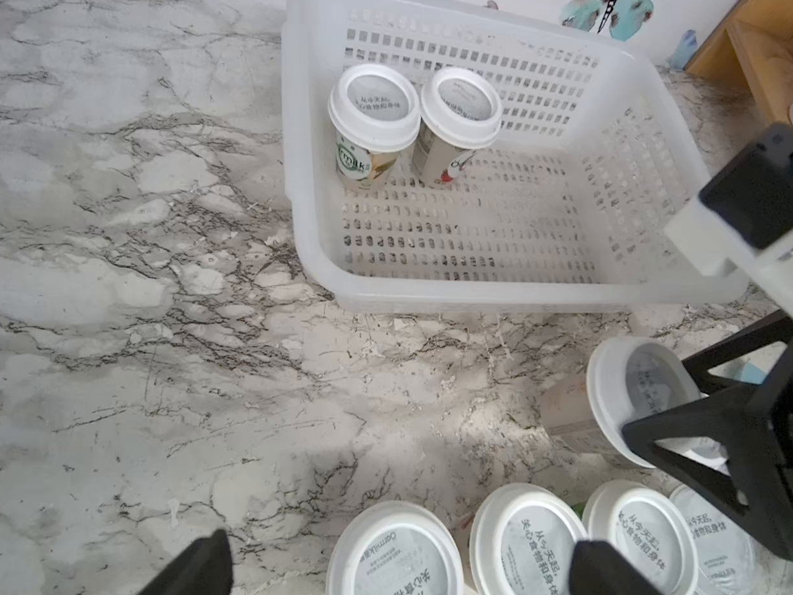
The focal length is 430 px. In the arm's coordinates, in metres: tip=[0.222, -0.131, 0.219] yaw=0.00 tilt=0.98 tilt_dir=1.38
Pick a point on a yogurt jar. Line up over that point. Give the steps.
Yogurt jar: at (374, 99)
Spot straight below the gripper: (306, 557)
Gap right in the image: about 0.014 m
Gap up in the image: about 0.297 m
Image right, in the arm's axes = (cos(yaw), sin(yaw)) = (cos(0.00), sin(0.00)) = (1.000, 0.000)
Image up, in the arm's axes = (-sin(yaw), cos(yaw)) = (0.000, 1.000)
Move = gap right * image right + gap up * image up = 0.014 * (1.000, 0.000) + 0.297 * (0.000, 1.000) = (0.014, 0.297) m
Target = tip + move = (0.222, -0.131) + (0.014, 0.297) = (0.236, 0.166) m
Distance to move = sqrt(0.014^2 + 0.297^2) = 0.297 m
Lined up already (within 0.02 m)? 0.297 >= 0.02, so no
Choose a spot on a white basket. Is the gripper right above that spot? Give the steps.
White basket: at (541, 236)
Spot straight below the gripper: (306, 557)
Gap right in the image: about 0.203 m
Gap up in the image: about 0.265 m
Image right, in the arm's axes = (cos(yaw), sin(yaw)) = (cos(0.00), sin(0.00)) = (1.000, 0.000)
Image up, in the arm's axes = (-sin(yaw), cos(yaw)) = (0.000, 1.000)
Move = gap right * image right + gap up * image up = 0.203 * (1.000, 0.000) + 0.265 * (0.000, 1.000) = (0.203, 0.265) m
Target = tip + move = (0.222, -0.131) + (0.203, 0.265) = (0.425, 0.134) m
Distance to move = sqrt(0.203^2 + 0.265^2) = 0.334 m
Lined up (within 0.02 m)? 0.334 >= 0.02, so no
